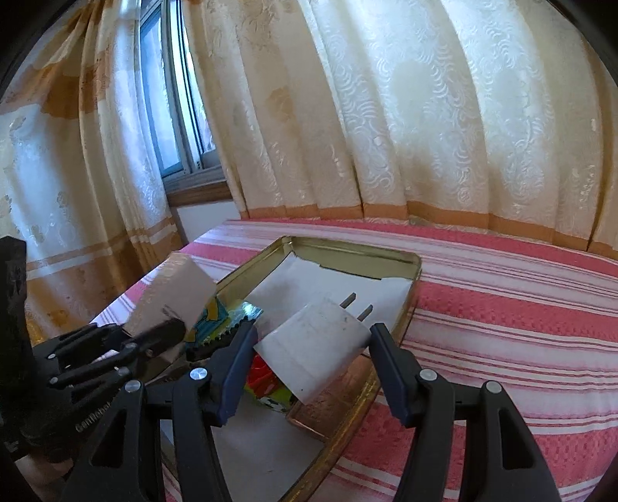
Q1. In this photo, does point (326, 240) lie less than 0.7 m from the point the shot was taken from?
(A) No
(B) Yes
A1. B

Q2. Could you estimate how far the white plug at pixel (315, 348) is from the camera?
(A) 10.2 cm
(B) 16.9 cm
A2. A

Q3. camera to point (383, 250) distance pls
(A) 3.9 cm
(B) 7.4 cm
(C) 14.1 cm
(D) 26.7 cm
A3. D

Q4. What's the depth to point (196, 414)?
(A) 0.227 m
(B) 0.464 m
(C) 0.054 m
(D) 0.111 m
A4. C

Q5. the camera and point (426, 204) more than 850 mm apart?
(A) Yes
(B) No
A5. B

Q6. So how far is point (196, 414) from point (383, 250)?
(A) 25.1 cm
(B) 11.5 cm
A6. A

